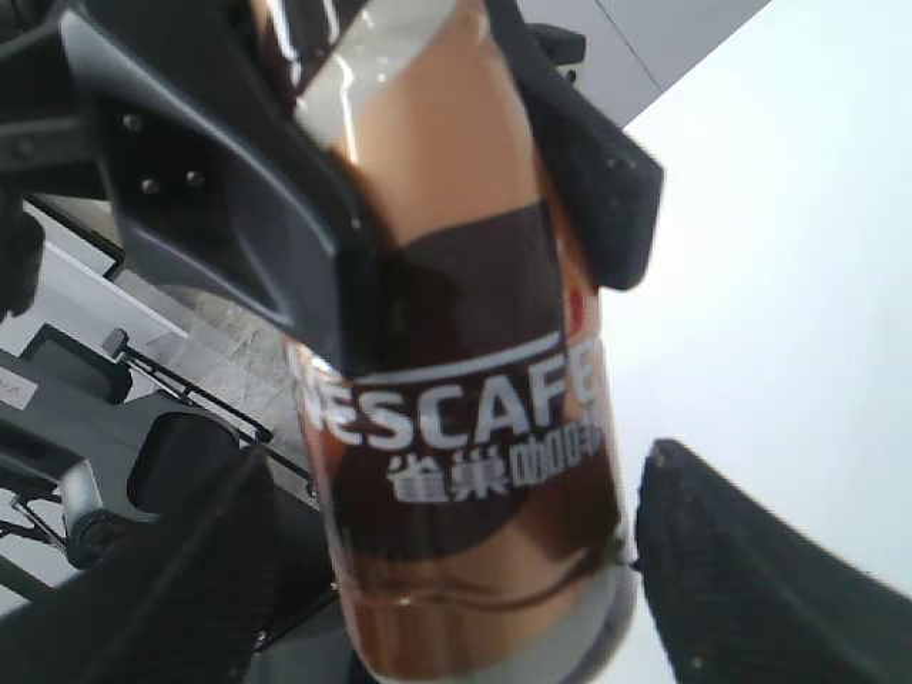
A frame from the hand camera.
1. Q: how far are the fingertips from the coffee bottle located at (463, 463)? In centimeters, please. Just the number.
1.6
